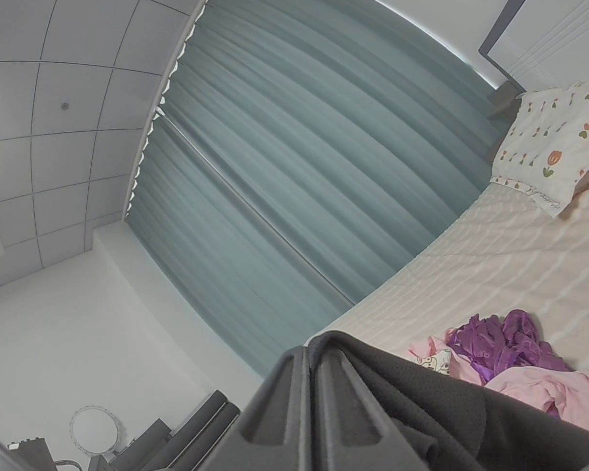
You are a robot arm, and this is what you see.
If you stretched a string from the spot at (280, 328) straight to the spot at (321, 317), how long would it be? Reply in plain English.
Straight-line distance, the spot at (280, 328) to the spot at (321, 317): 0.5 metres.
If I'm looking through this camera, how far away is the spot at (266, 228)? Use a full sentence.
Measured from the camera, the spot at (266, 228) is 2.0 metres away.
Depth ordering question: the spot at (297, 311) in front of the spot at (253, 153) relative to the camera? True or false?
False.
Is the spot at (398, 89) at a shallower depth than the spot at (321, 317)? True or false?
True.
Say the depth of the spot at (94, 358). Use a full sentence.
The spot at (94, 358) lies at roughly 2.1 metres from the camera.
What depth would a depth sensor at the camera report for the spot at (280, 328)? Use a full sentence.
From the viewpoint of this photo, the spot at (280, 328) is 2.3 metres away.
